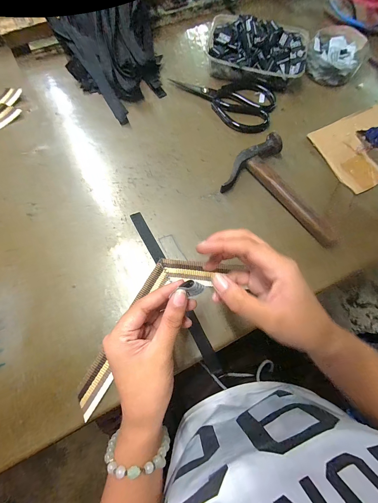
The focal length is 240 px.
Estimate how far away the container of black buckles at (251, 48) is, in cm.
43.0
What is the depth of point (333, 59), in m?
0.42
